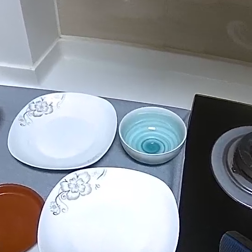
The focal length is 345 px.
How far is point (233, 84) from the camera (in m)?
0.761
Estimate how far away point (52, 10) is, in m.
0.771
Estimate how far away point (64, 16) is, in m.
0.792
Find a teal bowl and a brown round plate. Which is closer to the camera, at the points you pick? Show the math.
Teal bowl: at (152, 135), depth ≈ 64.4 cm
Brown round plate: at (4, 219), depth ≈ 51.9 cm
Depths: 51.9 < 64.4
Closer to the camera: brown round plate
